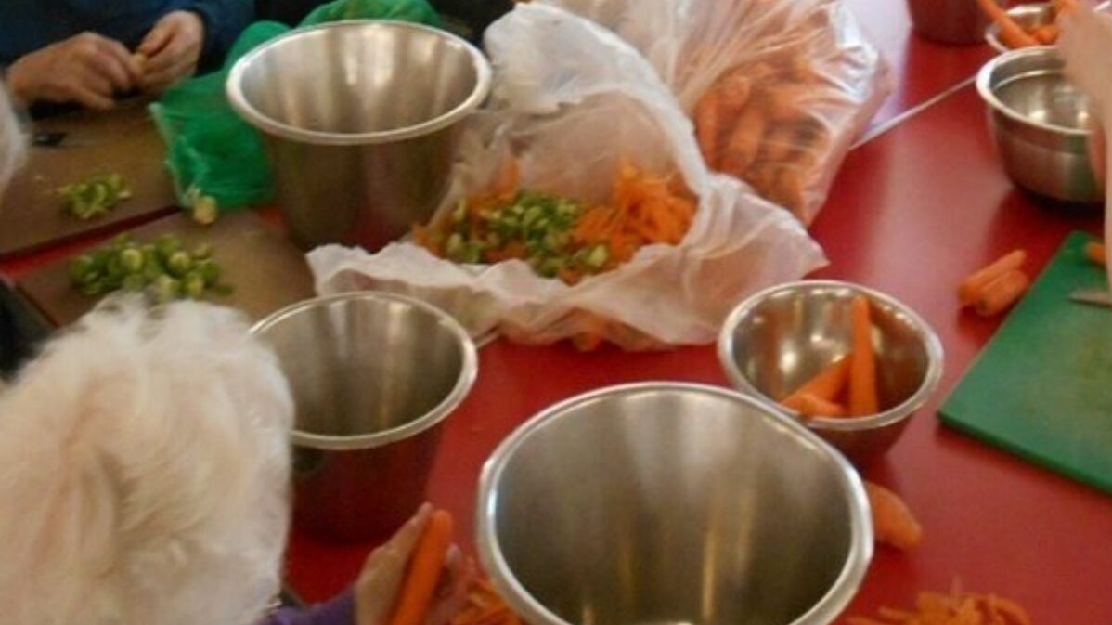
farther object (the stainless steel bowl at (x=670, y=578) | the clear plastic bag at (x=578, y=156)): The clear plastic bag
the dark green cutting mat at (x=1090, y=404) depth (from camera): 2.1 m
camera range to the carrot at (x=413, y=597): 1.7 m
